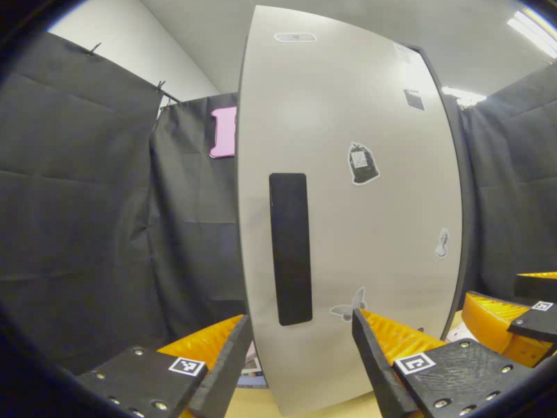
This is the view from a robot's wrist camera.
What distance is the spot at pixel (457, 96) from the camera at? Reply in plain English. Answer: From the lens, the spot at pixel (457, 96) is about 95.8 centimeters away.
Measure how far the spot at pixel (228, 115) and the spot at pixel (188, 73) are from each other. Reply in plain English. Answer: The segment joining the spot at pixel (228, 115) and the spot at pixel (188, 73) has a length of 178.4 centimeters.
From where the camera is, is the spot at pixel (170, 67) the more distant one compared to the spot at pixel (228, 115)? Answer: yes
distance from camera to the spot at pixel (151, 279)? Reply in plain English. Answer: The distance from the camera to the spot at pixel (151, 279) is 92.1 centimeters.
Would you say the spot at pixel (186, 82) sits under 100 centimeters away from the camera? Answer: no
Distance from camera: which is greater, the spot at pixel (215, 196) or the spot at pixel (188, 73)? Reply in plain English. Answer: Of the pair the spot at pixel (215, 196) and the spot at pixel (188, 73), the one farther out is the spot at pixel (188, 73).
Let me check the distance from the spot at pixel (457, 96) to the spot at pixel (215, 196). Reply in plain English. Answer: A straight line from the spot at pixel (457, 96) to the spot at pixel (215, 196) would be 174.8 centimeters long.
